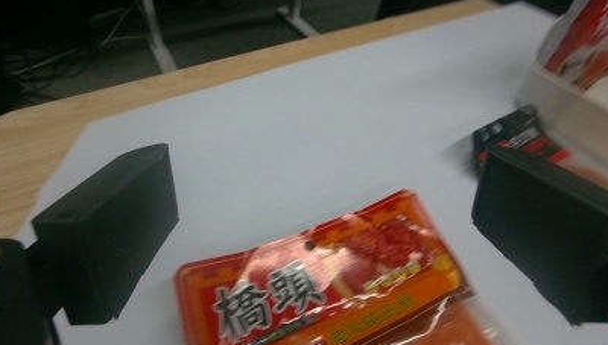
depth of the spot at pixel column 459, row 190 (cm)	28.8
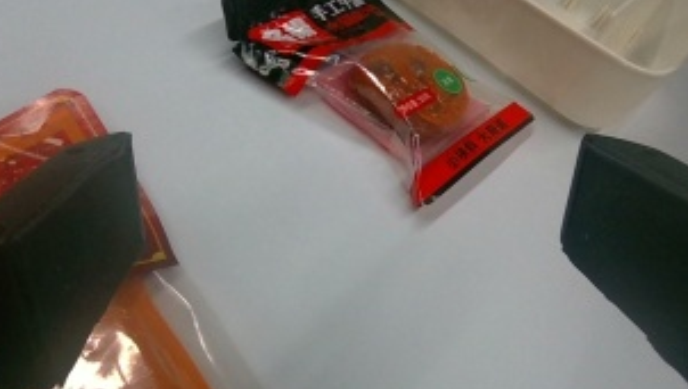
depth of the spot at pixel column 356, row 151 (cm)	24.1
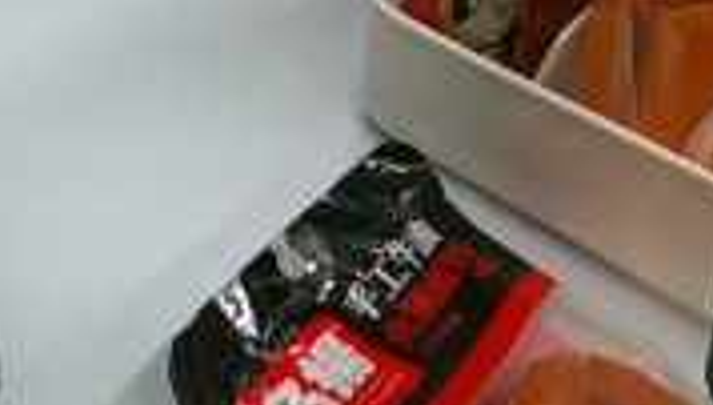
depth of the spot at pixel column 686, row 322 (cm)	26.0
